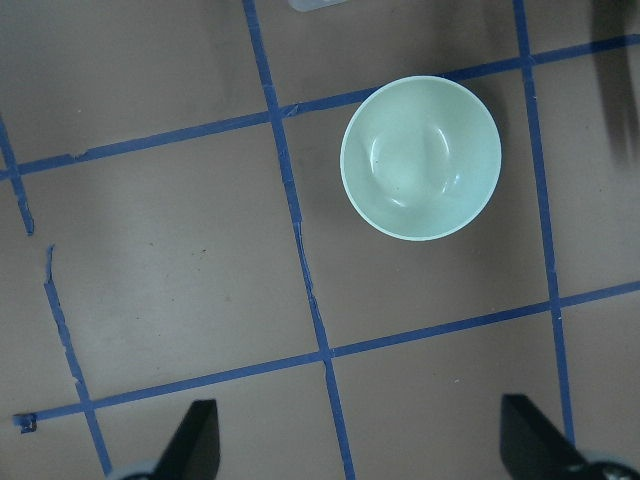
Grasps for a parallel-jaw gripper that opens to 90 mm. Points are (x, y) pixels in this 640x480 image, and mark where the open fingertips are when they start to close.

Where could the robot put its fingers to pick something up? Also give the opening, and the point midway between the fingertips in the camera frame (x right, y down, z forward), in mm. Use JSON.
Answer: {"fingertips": [[393, 71], [411, 164]], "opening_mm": 83, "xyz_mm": [72, -109, 416]}

